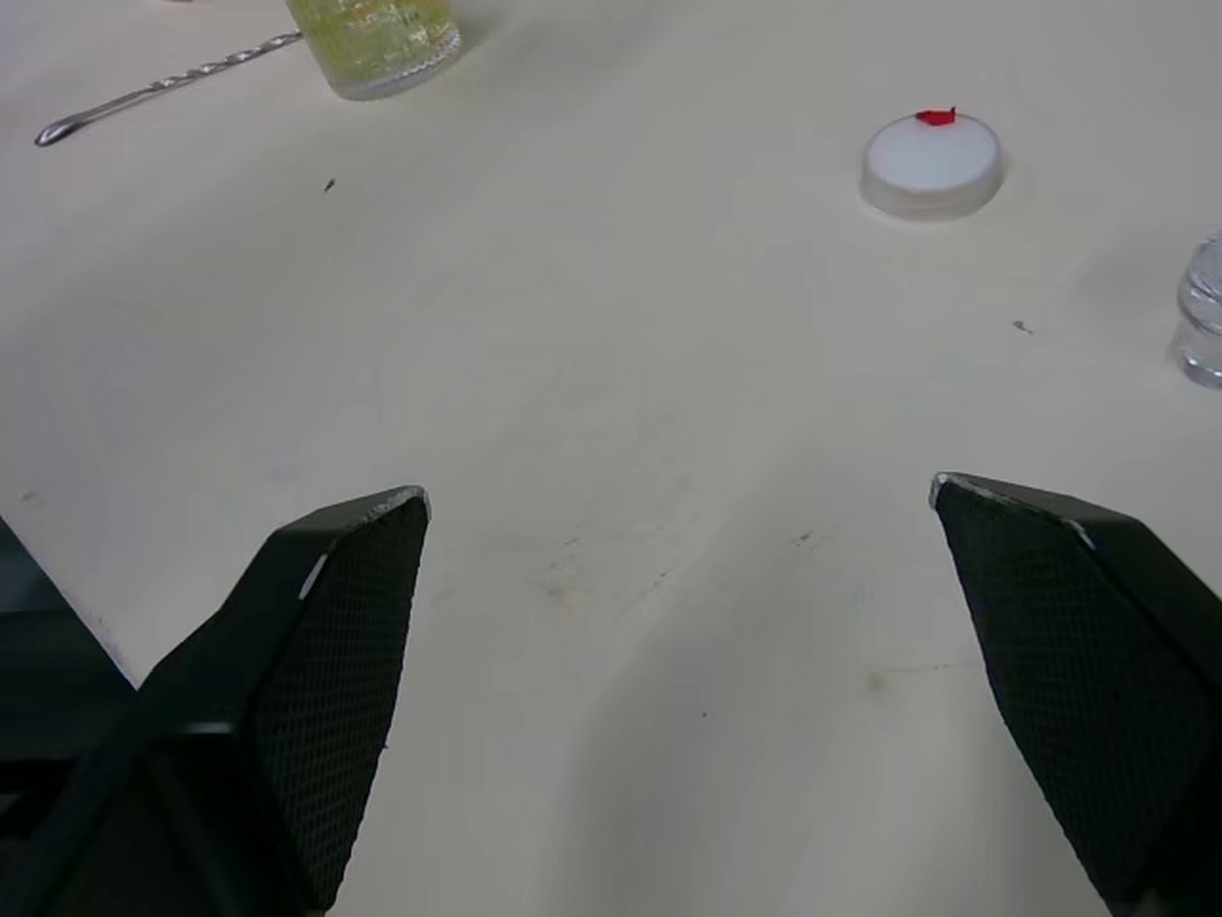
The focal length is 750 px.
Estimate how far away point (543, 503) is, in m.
0.196
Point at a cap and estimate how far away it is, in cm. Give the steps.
Position in the image: (930, 161)
Endpoints: (862, 164), (1003, 164)
Span in the image = 1003 − 862 = 141 px
Actual span ≈ 4.1 cm
Distance from the camera = focal length × actual span / span in the image = 750 × 4.1 / 141 = 21.8 cm
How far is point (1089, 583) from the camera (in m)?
0.070
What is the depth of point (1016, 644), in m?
0.084
